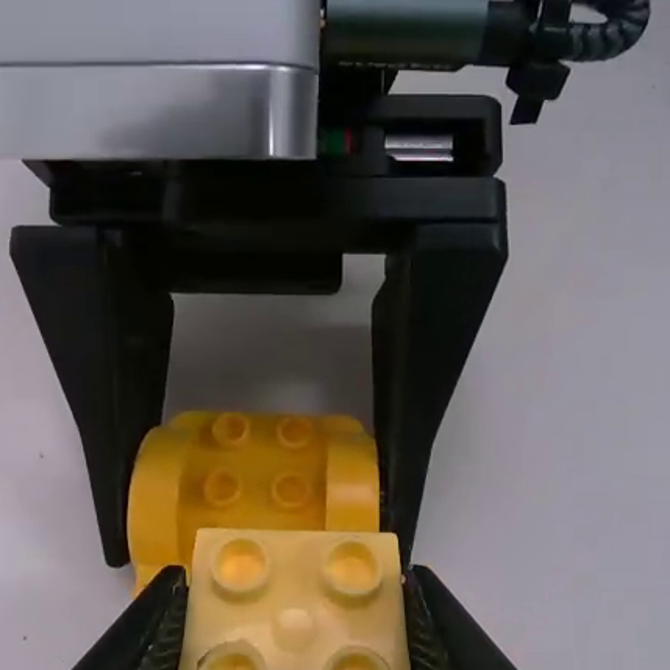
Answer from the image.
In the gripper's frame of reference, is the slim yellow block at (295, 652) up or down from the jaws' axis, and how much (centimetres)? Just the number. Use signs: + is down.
+0.2
